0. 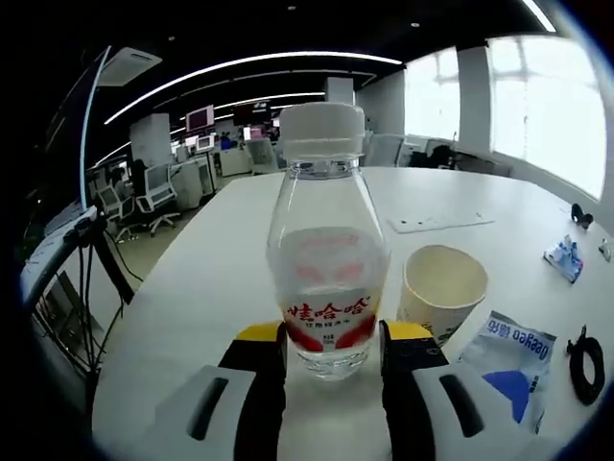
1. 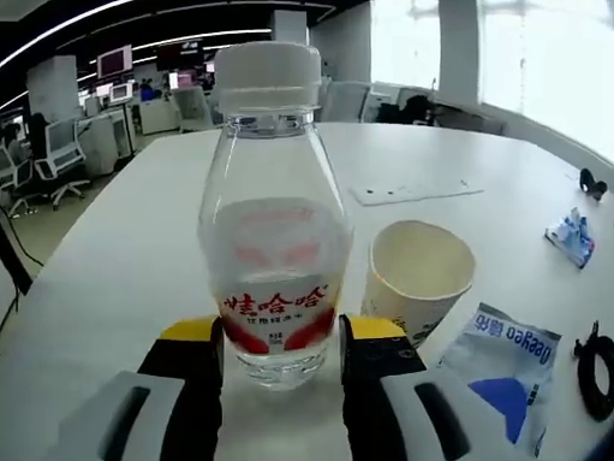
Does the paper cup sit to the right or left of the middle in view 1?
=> right
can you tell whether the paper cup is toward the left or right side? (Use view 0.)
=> right
